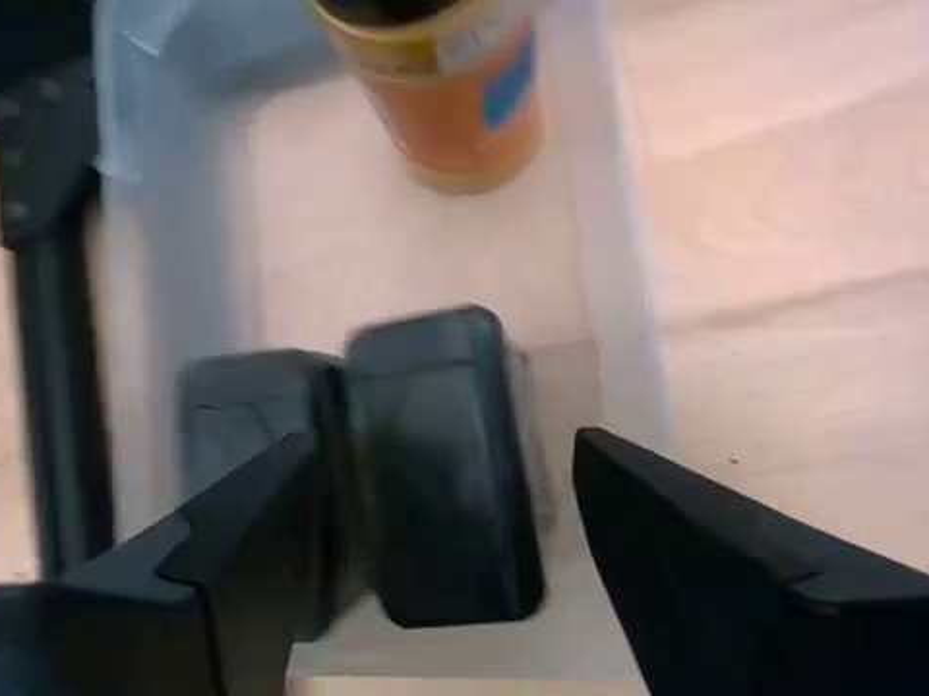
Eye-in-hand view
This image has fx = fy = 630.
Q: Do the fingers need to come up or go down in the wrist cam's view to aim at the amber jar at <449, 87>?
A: up
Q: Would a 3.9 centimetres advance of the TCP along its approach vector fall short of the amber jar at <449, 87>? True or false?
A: true
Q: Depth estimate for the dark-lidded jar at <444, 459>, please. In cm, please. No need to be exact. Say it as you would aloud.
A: eleven centimetres
